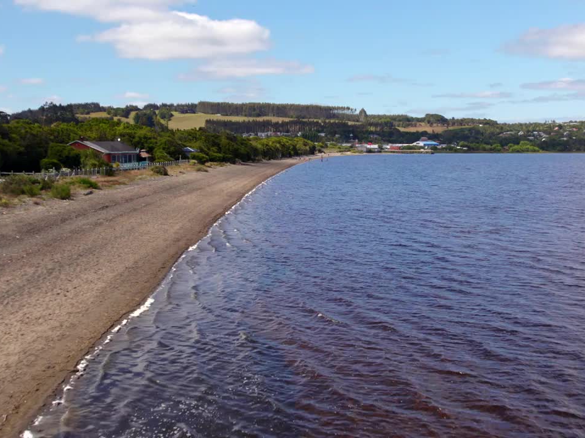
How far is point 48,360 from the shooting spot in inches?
499

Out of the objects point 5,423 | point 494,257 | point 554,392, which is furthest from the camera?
point 494,257

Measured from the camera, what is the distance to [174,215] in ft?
124

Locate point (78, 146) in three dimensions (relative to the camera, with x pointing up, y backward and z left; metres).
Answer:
(8.88, -72.30, 26.12)

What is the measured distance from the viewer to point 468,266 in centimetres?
2381

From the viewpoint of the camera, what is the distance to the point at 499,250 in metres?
27.6

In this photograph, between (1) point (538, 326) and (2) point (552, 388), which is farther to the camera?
(1) point (538, 326)

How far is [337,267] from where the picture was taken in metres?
23.5

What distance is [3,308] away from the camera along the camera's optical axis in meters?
15.7

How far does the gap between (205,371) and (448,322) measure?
7178mm

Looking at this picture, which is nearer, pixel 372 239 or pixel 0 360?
pixel 0 360

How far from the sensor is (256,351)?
1403 cm

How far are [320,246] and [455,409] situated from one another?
1808 cm

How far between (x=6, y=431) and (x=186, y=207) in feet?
110

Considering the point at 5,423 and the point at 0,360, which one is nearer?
the point at 5,423

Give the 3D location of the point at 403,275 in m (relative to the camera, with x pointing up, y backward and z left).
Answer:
(-2.11, -22.09, -4.13)

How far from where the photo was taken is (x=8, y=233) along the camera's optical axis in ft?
85.0

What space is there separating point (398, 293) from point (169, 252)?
10.9 meters

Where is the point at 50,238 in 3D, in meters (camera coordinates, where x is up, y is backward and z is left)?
(-0.86, -25.76, 10.50)

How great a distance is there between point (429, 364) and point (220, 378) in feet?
15.2

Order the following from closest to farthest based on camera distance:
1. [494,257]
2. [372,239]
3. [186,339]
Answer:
[186,339]
[494,257]
[372,239]

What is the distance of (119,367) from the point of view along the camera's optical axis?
12757 millimetres

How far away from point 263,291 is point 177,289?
9.38 feet
